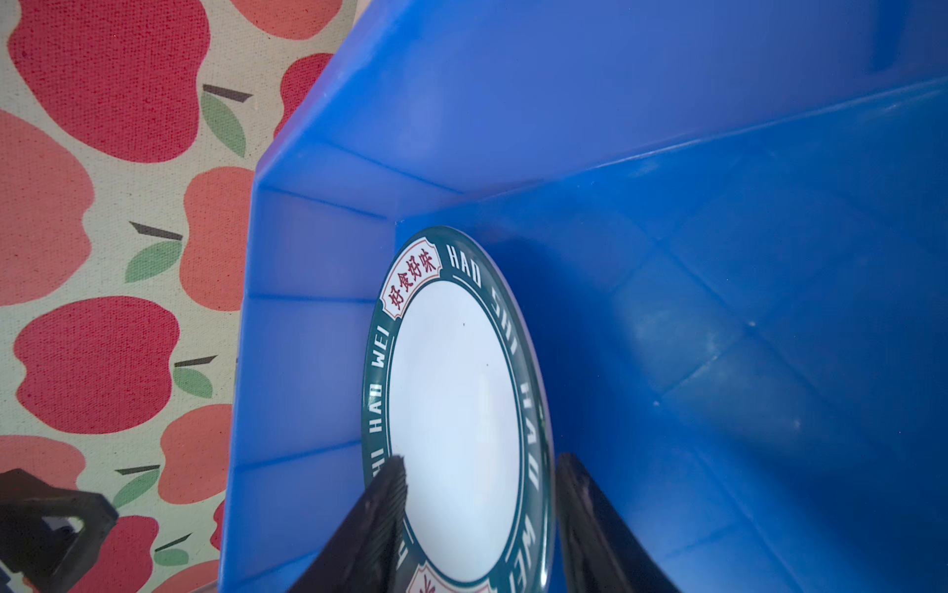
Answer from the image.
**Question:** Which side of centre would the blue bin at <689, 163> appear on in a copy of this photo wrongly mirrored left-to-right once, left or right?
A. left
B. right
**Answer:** A. left

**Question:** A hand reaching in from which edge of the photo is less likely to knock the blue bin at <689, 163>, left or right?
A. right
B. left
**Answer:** B. left

